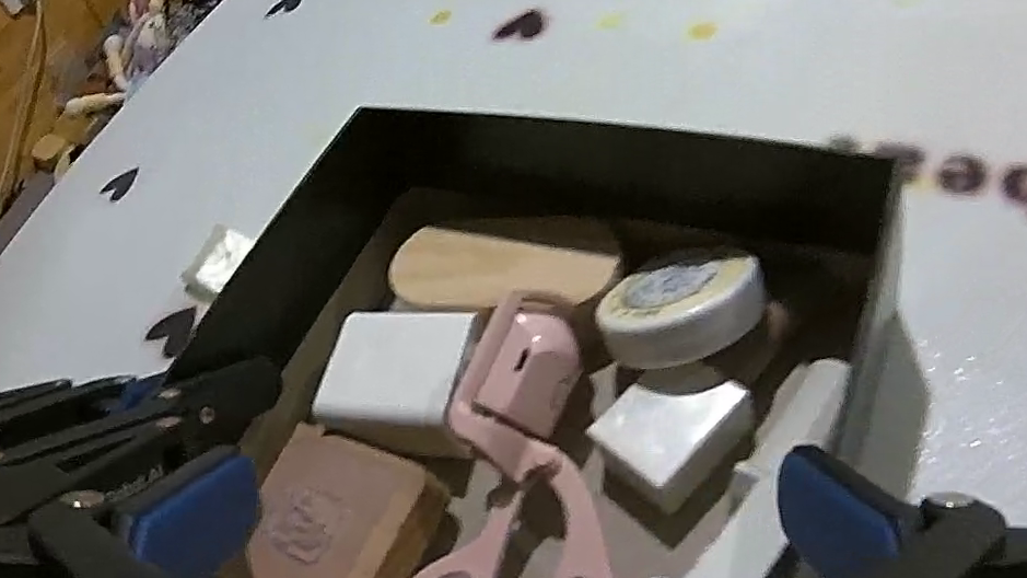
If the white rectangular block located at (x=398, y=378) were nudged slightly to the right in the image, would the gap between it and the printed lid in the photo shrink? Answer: yes
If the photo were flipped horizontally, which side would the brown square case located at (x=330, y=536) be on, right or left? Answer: right
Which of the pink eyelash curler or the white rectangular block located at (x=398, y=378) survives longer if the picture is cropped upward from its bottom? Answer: the white rectangular block
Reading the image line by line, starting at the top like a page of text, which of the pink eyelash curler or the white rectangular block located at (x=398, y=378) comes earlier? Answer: the white rectangular block
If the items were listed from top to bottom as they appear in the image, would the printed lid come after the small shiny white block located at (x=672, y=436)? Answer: no
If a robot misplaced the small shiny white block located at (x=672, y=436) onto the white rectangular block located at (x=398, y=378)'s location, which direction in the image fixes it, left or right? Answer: right
